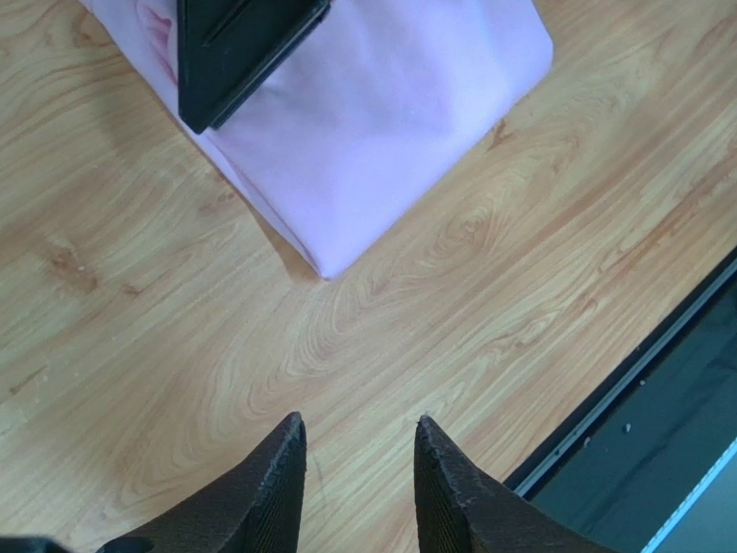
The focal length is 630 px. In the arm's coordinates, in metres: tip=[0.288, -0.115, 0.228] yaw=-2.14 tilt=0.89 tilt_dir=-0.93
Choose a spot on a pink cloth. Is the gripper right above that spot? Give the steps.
Pink cloth: at (410, 70)
Spot straight below the gripper: (200, 363)
Gap right in the picture ≈ 0.113 m
Gap up in the picture ≈ 0.168 m
Picture right, in the arm's axes = (cos(yaw), sin(yaw)) = (cos(-2.14), sin(-2.14)) = (-0.539, -0.842)
Picture up, in the arm's axes = (-sin(yaw), cos(yaw)) = (0.842, -0.539)
Move = gap right × picture right + gap up × picture up = 0.113 × (-0.539, -0.842) + 0.168 × (0.842, -0.539) = (0.081, -0.186) m
Target = tip + move = (0.288, -0.115) + (0.081, -0.186) = (0.369, -0.301) m
Distance to move = √(0.081² + (-0.186)²) = 0.203 m
Lined up (within 0.02 m)? 0.203 ≥ 0.02, so no
